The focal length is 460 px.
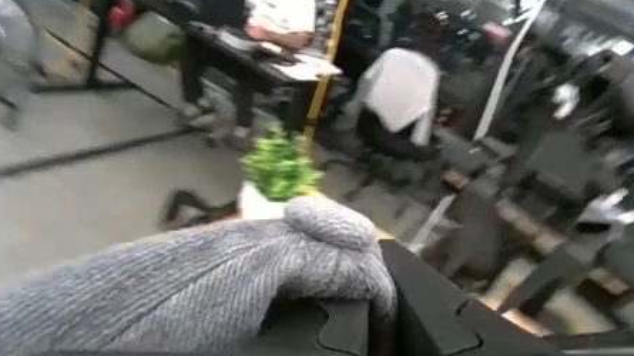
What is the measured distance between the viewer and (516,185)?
368mm

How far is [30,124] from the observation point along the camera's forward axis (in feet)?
8.221

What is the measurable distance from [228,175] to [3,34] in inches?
53.51

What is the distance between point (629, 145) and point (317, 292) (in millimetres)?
346

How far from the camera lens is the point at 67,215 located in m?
1.995

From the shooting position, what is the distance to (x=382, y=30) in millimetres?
3577

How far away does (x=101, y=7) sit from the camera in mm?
3046

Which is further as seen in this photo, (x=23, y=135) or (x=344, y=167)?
(x=344, y=167)

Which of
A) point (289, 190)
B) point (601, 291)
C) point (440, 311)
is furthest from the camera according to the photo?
point (289, 190)

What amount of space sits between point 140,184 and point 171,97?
4.630 feet

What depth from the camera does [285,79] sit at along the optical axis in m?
2.197

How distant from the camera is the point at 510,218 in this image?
37.9 cm

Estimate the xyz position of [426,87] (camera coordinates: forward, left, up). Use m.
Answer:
(3.424, -0.818, 0.673)

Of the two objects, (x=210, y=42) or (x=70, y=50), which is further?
(x=70, y=50)

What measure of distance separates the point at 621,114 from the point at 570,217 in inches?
3.30

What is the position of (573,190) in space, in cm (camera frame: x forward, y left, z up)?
(33.0, -18.7, -0.9)

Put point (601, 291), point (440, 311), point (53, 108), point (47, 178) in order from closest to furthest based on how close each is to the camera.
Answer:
point (440, 311)
point (601, 291)
point (47, 178)
point (53, 108)

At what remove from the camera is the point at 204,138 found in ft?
10.775

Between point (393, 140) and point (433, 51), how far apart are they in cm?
75.1

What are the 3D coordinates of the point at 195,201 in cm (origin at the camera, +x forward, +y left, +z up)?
(74.5, 19.4, -3.8)

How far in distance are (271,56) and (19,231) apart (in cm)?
137.7

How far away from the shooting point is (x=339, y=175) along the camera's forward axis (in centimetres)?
357.2

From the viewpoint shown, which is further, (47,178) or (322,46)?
(322,46)
